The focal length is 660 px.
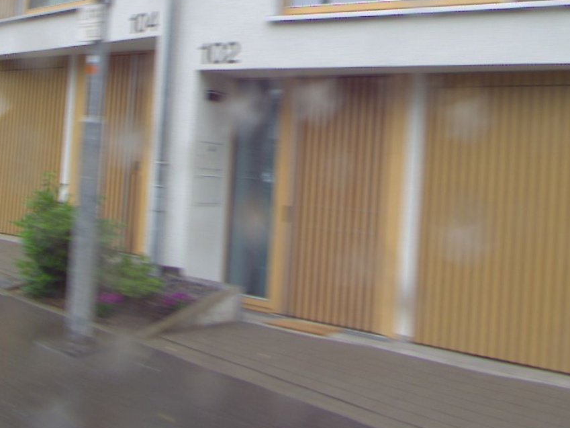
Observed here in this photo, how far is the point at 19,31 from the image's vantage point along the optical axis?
8.29 meters

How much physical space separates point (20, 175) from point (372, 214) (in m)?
5.08

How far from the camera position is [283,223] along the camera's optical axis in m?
7.24

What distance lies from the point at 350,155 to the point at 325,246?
0.85 metres

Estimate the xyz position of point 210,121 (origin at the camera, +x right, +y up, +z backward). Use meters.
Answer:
(-0.71, 0.84, -6.24)

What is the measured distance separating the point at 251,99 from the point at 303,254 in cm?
156

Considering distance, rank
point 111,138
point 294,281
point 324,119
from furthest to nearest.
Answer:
point 111,138, point 294,281, point 324,119

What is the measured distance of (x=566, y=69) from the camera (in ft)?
15.9

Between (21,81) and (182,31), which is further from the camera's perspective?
(21,81)

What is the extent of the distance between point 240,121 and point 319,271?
158cm

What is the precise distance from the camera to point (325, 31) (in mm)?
5677

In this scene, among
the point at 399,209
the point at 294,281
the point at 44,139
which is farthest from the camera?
the point at 44,139

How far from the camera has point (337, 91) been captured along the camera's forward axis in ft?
20.2

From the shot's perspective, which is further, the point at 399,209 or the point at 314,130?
the point at 314,130

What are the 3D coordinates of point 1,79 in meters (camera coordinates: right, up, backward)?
(-3.90, 1.78, -8.99)

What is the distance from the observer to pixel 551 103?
5.17 meters

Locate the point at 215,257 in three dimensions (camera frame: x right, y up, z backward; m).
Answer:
(-0.65, -0.38, -6.23)

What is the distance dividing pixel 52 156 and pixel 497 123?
220 inches

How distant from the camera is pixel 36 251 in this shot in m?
7.99

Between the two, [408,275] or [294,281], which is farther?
[294,281]

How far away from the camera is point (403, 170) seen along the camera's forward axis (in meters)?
5.84

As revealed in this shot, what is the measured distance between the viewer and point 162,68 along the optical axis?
734 cm

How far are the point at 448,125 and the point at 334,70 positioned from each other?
3.54 feet
